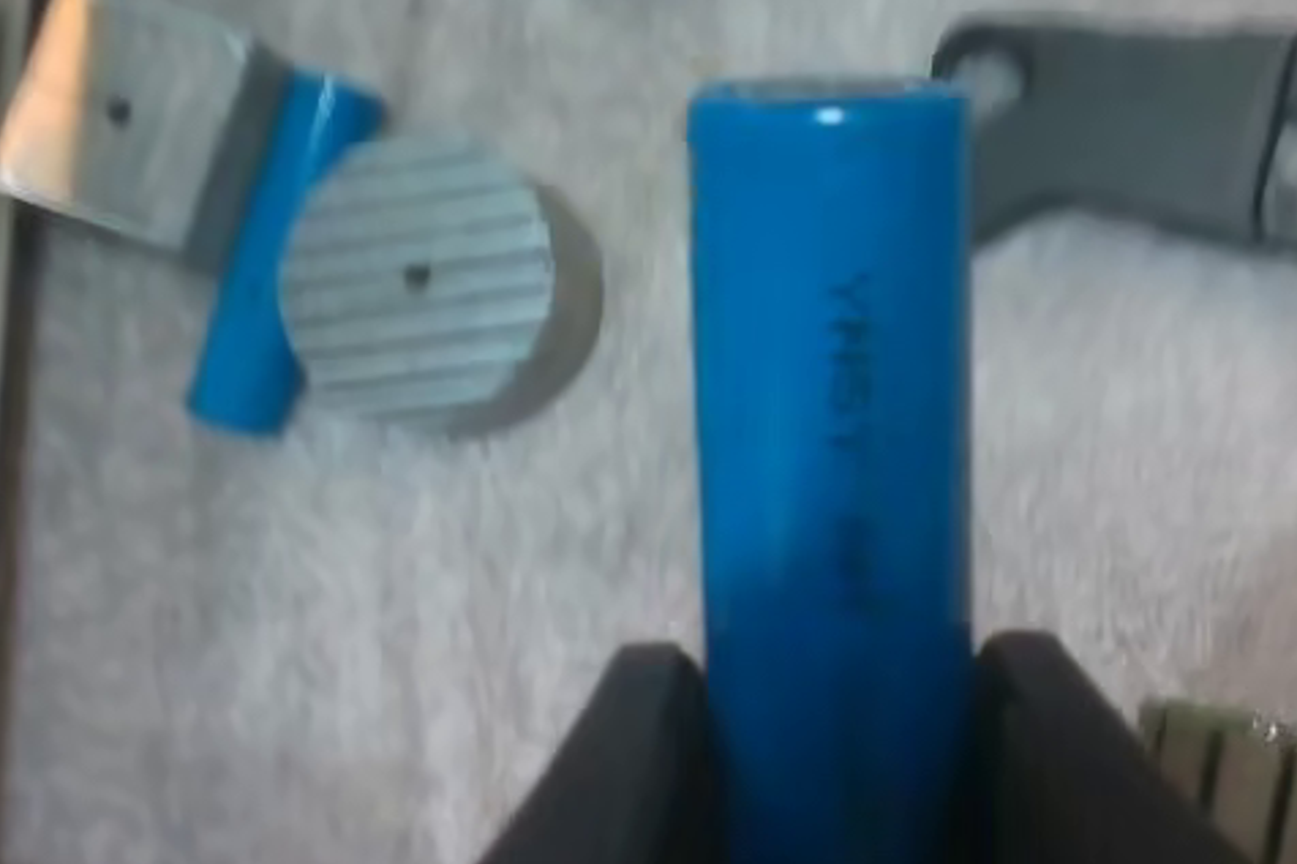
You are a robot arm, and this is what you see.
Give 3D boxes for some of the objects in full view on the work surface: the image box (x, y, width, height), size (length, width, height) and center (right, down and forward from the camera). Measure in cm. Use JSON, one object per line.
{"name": "ridged metal part", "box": [281, 136, 321, 300], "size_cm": [5.0, 4.9, 2.8], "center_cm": [-3.4, -2.5, 29.6]}

